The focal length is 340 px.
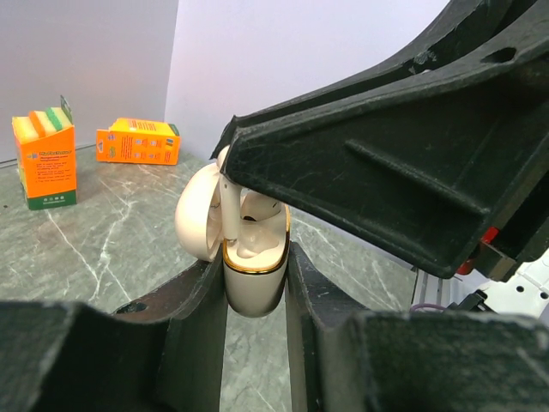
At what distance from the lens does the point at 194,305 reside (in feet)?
0.263

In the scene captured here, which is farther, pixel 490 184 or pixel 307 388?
pixel 490 184

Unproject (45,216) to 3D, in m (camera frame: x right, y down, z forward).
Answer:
(-0.354, 0.013, 0.515)

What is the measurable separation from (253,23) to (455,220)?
69.5cm

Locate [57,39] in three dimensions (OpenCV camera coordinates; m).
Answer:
(-0.375, -0.292, 0.577)

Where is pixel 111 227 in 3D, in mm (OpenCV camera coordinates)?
(-259, 32, 536)

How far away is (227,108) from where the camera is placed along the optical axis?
780 mm

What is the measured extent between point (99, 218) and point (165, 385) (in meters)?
0.548

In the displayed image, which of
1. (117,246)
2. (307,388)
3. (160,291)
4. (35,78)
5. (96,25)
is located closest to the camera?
(307,388)

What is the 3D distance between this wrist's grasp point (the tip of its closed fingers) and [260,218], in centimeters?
2.7

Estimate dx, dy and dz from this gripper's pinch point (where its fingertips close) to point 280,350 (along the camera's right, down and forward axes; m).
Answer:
(0.016, 0.168, 0.288)

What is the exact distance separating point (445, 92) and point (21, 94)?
27.64 inches

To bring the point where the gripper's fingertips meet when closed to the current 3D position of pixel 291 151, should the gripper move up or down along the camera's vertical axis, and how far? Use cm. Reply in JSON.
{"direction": "up", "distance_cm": 3.4}

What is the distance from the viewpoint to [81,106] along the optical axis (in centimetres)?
67.5

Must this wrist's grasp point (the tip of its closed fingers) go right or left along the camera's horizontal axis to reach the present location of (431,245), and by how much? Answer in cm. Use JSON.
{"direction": "right", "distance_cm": 5.8}

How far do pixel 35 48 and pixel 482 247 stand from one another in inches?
27.73

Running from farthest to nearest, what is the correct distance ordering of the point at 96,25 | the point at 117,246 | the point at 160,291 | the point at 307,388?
the point at 96,25 → the point at 117,246 → the point at 160,291 → the point at 307,388

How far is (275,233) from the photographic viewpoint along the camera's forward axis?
12.2 centimetres

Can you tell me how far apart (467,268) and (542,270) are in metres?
0.337

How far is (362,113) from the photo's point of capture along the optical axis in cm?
9.3

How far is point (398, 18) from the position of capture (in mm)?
562

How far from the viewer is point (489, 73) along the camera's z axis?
0.087 m

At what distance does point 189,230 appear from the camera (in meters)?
0.107

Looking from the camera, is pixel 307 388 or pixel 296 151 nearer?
pixel 307 388

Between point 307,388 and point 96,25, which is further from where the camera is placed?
point 96,25

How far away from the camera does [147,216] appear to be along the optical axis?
584 mm

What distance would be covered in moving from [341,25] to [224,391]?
61.2 centimetres
